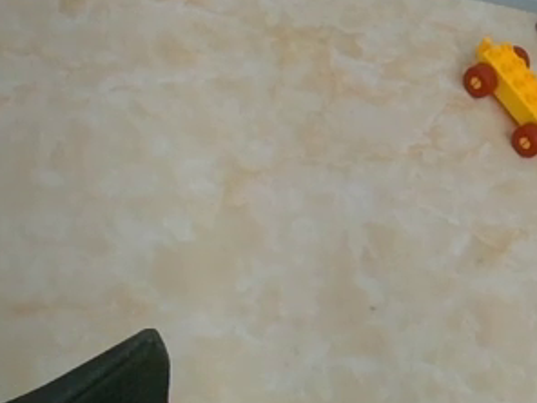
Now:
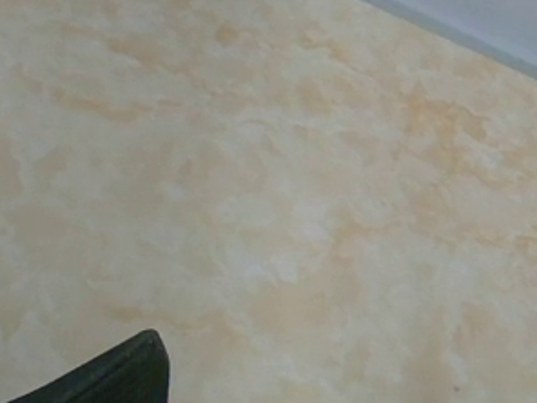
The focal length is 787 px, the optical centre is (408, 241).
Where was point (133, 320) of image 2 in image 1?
[37, 313]
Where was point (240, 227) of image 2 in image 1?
[125, 199]
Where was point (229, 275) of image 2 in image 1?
[124, 248]
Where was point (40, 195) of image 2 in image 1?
out of view
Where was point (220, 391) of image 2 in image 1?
hidden
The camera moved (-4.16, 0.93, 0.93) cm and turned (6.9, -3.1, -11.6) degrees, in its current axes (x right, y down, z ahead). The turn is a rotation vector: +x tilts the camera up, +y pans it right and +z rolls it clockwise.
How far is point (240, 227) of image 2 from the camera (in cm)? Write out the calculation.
In image 1: (125, 199)
Lens distortion: small
Without the rotation = (125, 199) rotated by (-6.9, 3.1, 11.6) degrees = (177, 242)
Parallax in x = 177 - 240 = -63 px
Pixels from centre = 177 - 408 = -231 px
Depth = (focal length * move right - pixels from centre * move ahead) / parallax = (787 * (-4.16) - (-231) * 0.93) / (-63) = (-3273.92 - (-214.83)) / (-63) = -3059.09 / (-63) = 48.6 cm
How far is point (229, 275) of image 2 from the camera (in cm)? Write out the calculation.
In image 1: (124, 248)
Lens distortion: small
Without the rotation = (124, 248) rotated by (-6.9, 3.1, 11.6) degrees = (165, 289)
Parallax in x = 165 - 229 = -64 px
Pixels from centre = 165 - 408 = -243 px
Depth = (focal length * move right - pixels from centre * move ahead) / parallax = (787 * (-4.16) - (-243) * 0.93) / (-64) = (-3273.92 - (-225.99)) / (-64) = -3047.93 / (-64) = 47.6 cm
